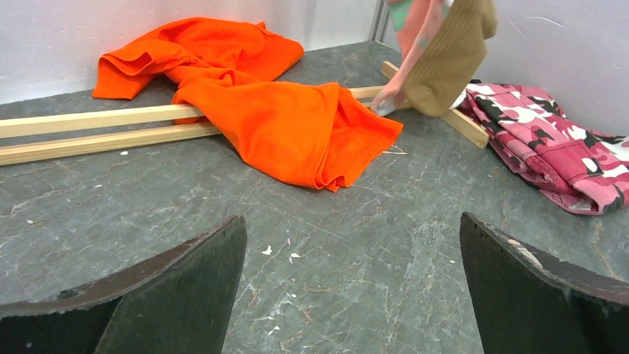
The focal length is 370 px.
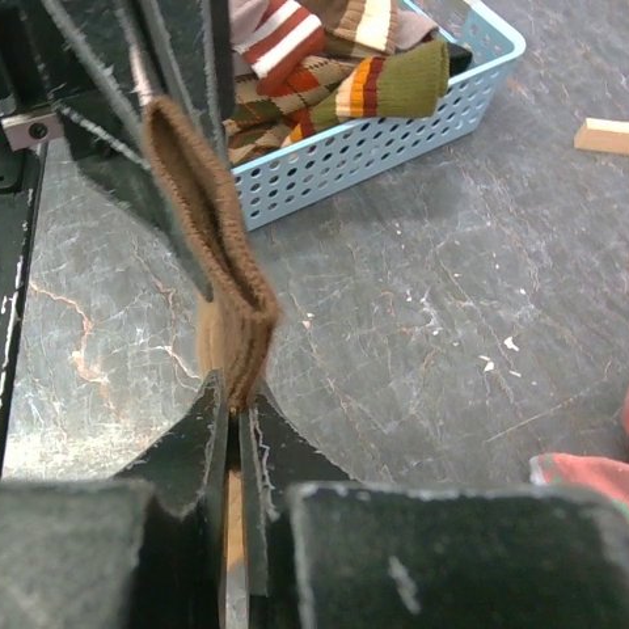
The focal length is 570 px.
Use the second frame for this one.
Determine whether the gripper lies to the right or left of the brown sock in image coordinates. Right
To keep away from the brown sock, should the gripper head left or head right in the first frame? Left
